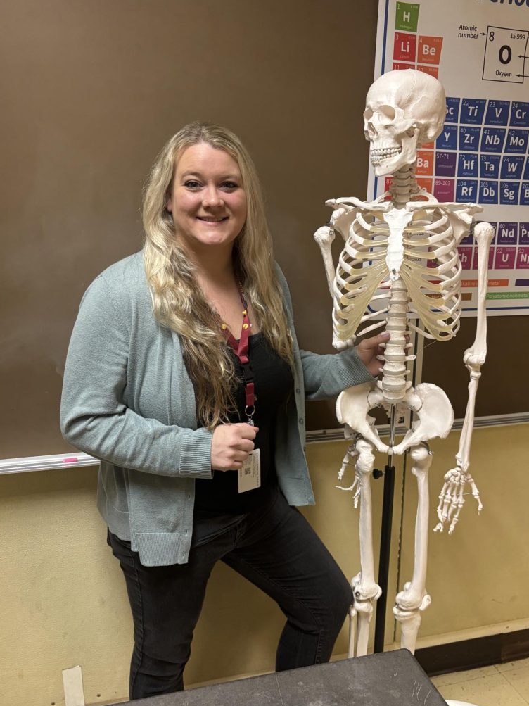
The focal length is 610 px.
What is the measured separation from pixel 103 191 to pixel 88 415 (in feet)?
2.00

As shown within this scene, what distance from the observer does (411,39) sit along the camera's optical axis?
5.56 feet

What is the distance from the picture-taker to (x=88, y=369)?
132 centimetres

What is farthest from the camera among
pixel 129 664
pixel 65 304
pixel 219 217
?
pixel 129 664

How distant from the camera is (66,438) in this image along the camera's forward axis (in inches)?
53.9

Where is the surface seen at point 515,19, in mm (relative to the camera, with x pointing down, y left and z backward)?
(-973, -734, -1759)

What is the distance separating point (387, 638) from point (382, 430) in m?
0.77

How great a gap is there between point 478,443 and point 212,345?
1173mm

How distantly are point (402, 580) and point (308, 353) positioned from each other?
0.95 meters

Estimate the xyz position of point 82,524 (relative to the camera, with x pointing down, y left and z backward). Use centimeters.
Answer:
(50, 53, -181)

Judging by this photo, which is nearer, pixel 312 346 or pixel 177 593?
pixel 177 593

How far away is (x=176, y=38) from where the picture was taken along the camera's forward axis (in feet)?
5.10

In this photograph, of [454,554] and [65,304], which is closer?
[65,304]

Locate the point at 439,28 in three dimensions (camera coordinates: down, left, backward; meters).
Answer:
(-0.92, -0.49, -1.71)

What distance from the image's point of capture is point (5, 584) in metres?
1.79

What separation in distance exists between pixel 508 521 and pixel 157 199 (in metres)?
1.68

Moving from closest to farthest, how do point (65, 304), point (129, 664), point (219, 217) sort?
point (219, 217) < point (65, 304) < point (129, 664)

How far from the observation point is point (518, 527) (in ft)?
7.26

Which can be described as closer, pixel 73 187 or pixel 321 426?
pixel 73 187

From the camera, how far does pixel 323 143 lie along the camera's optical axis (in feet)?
5.64

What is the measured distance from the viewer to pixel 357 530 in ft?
6.78

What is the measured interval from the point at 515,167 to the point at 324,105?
0.64 m

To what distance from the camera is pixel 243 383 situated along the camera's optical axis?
56.7 inches
